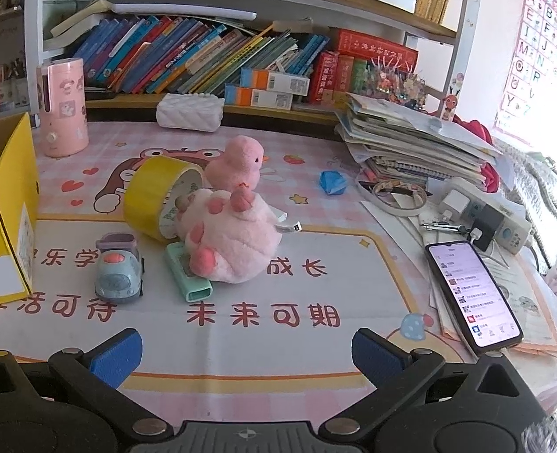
### Find the distance between the pink duck plush at pixel (237, 162) and the camera.
(A) 14.4 inches (B) 23.5 inches
A

### Could you check which is nearer to the camera, the small toy car at pixel (119, 271) or the white quilted case at pixel (189, 111)?
(A) the white quilted case (B) the small toy car
B

### The pink cylinder at pixel (63, 107) is it farther from camera than the lit phone at pixel (472, 296)?
(A) Yes (B) No
A

### Of the charger at pixel (490, 221) and the yellow tape roll at pixel (152, 199), is the latter farther from the camera?
(A) Yes (B) No
B

### Checking: how far is the pink paw plush at pixel (231, 239) from my camera right now?
(A) 19.3 inches (B) 10.2 inches (C) 36.4 inches (D) 5.4 inches
B

### Is the separation between the green stapler-like block at pixel (187, 278) and the camera under 6 inches?
(A) Yes (B) No
B

### Is point (9, 193) nearer than 3.9 inches to the camera or not?
(A) No (B) Yes
A

### How far is it from the lit phone at pixel (472, 296) over to the white quilted case at pixel (189, 111)?
(A) 7.9 inches (B) 20.8 inches (C) 12.8 inches
B

